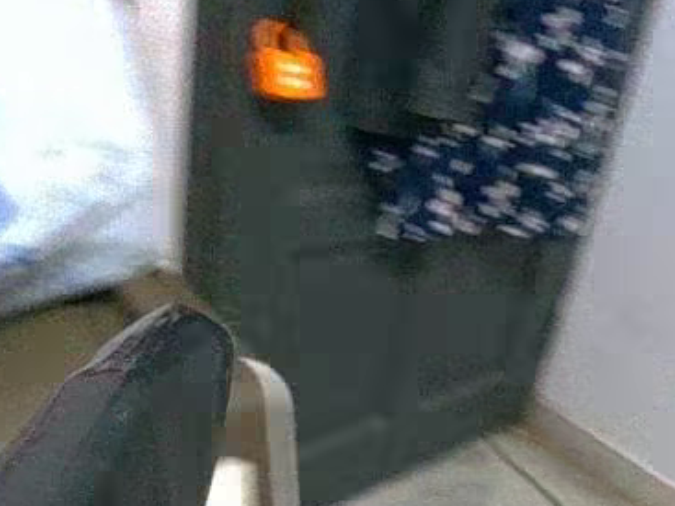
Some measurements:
Query: Which way, left or right, should the dark floral cloth at [517, 172] be dragged across the image to reach the orange padlock at [284, 65]?
Result: Left
Query: Which way does the orange padlock at [284, 65] have to go in the picture to reach the dark floral cloth at [517, 172]? Up or down?
Result: Down
Query: Is the orange padlock at [284, 65] narrow enough for the fingers, given they open to 5 centimetres? (Y/N)
Result: N
